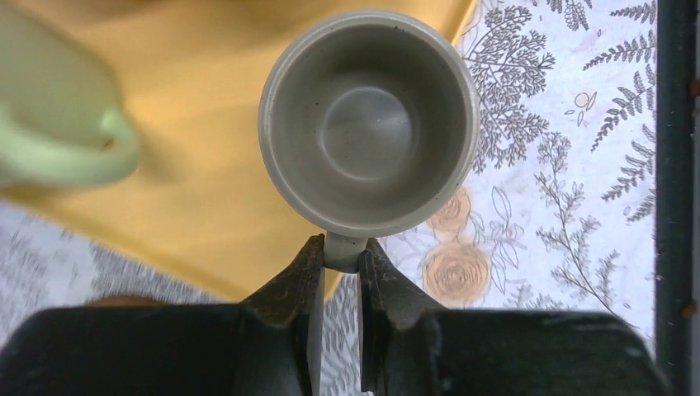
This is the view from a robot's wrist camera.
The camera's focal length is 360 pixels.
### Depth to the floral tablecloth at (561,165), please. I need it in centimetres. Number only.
19

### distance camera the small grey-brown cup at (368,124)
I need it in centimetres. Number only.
13

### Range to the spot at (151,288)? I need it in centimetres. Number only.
22

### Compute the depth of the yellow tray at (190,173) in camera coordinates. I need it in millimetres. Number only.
199

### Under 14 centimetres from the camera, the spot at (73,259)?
nope

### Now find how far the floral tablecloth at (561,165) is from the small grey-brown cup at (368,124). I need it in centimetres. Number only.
13

